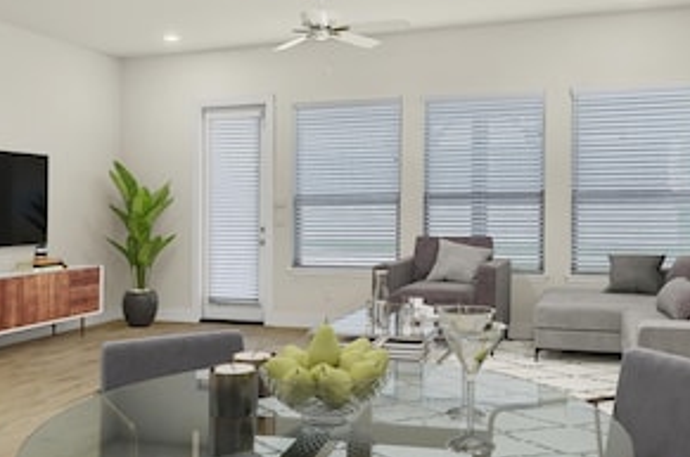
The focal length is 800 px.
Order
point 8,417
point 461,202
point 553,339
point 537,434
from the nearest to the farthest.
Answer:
point 537,434 < point 8,417 < point 553,339 < point 461,202

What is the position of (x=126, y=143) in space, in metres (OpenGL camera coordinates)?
(-2.27, 0.89, -8.11)

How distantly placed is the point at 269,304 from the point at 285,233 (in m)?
0.71

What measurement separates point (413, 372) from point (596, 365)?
378 cm

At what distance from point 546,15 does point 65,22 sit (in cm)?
403

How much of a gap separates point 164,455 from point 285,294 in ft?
20.3

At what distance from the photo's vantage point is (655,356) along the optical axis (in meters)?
2.00

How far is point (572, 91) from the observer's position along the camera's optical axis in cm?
676

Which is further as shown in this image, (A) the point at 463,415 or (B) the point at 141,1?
(B) the point at 141,1

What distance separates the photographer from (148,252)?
7.56 metres

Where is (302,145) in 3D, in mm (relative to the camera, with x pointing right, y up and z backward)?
(-419, 796, -7591)

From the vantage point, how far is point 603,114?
6.74 meters

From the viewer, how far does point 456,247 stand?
6.60m

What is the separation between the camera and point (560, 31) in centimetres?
676

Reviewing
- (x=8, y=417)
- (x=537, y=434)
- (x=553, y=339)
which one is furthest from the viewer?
(x=553, y=339)

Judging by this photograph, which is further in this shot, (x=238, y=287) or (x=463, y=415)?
(x=238, y=287)

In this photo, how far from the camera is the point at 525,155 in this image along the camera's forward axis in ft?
22.8

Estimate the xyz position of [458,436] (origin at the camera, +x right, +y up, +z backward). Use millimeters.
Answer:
(225, -418, -1639)

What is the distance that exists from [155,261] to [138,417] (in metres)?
6.44

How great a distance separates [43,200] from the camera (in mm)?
6890

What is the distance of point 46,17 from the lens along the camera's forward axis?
6.39m

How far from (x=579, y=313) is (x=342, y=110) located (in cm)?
293

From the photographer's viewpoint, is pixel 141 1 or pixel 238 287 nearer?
pixel 141 1
